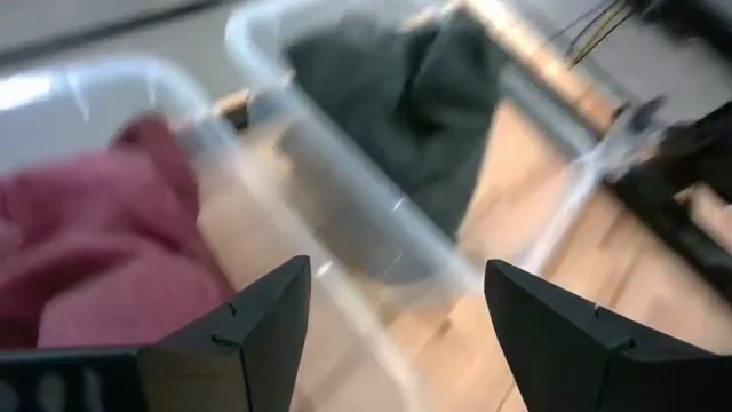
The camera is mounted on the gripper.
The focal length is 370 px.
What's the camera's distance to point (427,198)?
about 28.5 centimeters
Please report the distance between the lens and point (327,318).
about 32.8 centimeters
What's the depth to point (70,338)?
about 16.6 centimeters
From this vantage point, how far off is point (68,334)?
about 16.6 centimeters
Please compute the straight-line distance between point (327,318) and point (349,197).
about 12.8 centimeters
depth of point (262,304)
about 7.3 centimeters
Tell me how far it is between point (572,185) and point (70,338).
about 54.4 centimeters
